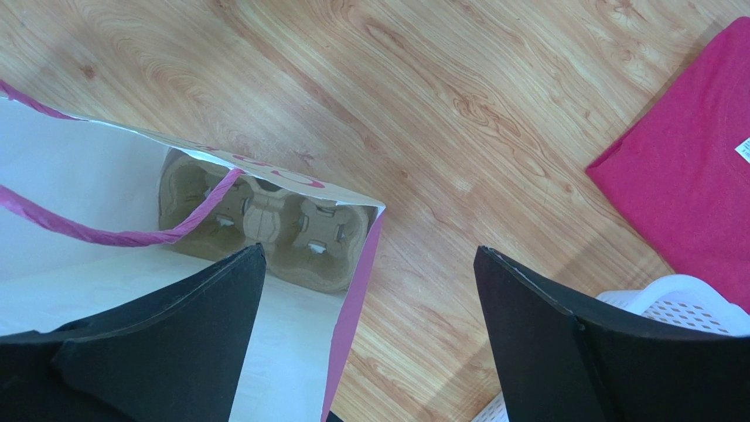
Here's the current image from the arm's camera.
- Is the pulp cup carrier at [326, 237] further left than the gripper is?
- Yes
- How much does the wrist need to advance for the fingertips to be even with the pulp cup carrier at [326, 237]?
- 156 mm
